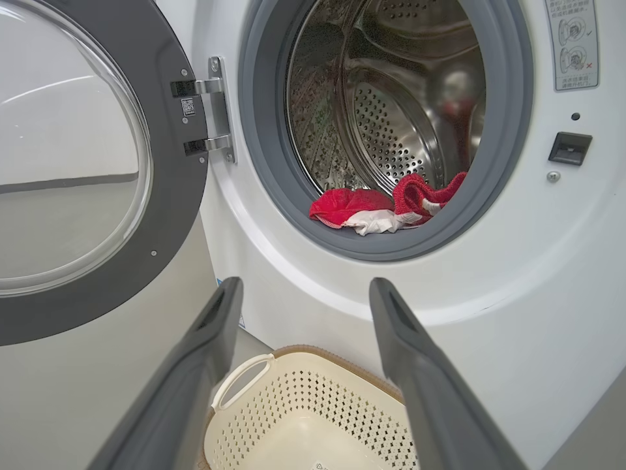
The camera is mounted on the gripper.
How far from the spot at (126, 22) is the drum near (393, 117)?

Approximately 489 mm.

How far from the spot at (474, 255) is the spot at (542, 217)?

Approximately 67 mm.

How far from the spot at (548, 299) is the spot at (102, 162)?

Approximately 479 mm.

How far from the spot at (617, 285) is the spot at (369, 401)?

Approximately 313 mm.

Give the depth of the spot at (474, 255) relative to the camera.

Approximately 314 mm.

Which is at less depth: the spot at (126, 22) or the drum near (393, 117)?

The spot at (126, 22).

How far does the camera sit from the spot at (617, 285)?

Approximately 235 mm.

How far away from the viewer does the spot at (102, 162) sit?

Approximately 366 mm.

